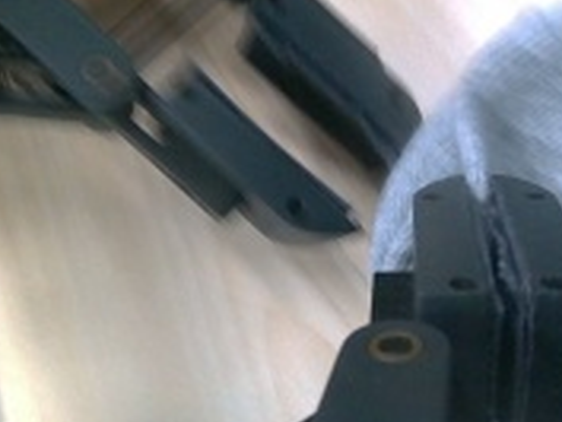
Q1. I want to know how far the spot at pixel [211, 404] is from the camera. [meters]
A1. 0.145m

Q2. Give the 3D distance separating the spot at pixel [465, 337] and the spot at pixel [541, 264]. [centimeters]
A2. 1.2cm

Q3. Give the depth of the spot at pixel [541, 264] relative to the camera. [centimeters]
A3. 7.3cm

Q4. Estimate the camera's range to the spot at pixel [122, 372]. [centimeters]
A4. 16.1cm

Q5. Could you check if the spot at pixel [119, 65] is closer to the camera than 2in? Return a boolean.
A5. false

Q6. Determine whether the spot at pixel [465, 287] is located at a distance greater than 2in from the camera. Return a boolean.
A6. true

